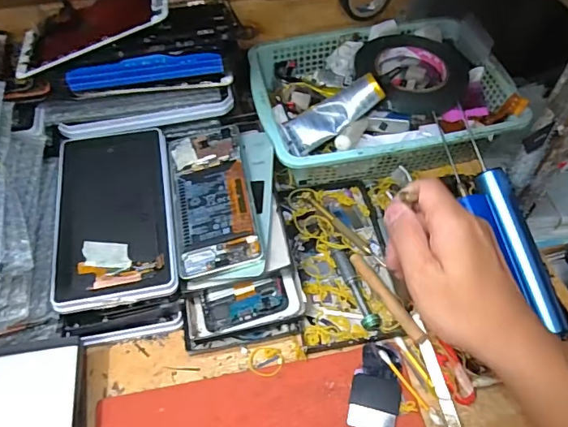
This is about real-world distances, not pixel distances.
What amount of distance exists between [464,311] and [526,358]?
42 millimetres

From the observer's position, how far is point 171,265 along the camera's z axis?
15.30 inches

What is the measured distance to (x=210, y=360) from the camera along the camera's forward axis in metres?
0.396

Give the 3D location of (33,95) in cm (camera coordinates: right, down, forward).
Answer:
(-21.8, -10.3, 40.8)

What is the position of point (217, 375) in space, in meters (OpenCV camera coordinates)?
(-0.055, 0.135, 0.388)

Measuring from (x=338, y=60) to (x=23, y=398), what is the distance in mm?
463

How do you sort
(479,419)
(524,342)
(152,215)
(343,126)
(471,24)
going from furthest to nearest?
(471,24)
(343,126)
(152,215)
(479,419)
(524,342)

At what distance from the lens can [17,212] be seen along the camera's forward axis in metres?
0.347

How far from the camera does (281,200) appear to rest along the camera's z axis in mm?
477

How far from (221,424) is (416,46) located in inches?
17.33

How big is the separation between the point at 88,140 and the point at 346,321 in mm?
301

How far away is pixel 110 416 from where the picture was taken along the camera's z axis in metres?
0.364

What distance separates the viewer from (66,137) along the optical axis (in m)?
0.457

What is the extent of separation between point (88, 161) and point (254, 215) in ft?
0.565

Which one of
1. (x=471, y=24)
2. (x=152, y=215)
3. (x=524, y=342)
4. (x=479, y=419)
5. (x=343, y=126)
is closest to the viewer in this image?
(x=524, y=342)

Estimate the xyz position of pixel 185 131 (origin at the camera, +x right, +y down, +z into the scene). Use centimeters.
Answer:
(-10.4, -8.6, 49.0)

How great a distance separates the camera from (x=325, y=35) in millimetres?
533

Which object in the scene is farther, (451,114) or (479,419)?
(451,114)

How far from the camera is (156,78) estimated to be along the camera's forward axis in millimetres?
430

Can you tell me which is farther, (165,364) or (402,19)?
(402,19)

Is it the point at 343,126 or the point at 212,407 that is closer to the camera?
the point at 212,407

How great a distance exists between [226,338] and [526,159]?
29.9 cm

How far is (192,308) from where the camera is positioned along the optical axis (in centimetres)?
39.8
